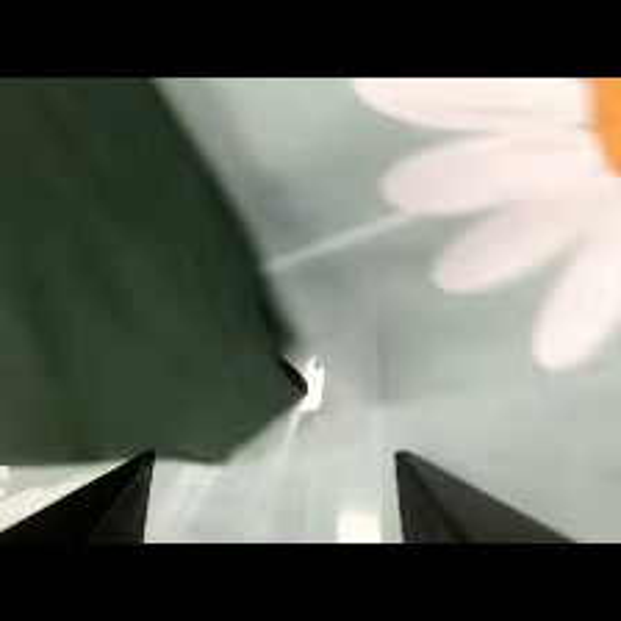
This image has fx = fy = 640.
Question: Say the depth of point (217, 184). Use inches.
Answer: 6.2

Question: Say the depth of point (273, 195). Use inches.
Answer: 6.1

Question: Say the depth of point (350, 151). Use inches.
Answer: 5.5

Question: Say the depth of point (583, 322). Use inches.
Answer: 5.7

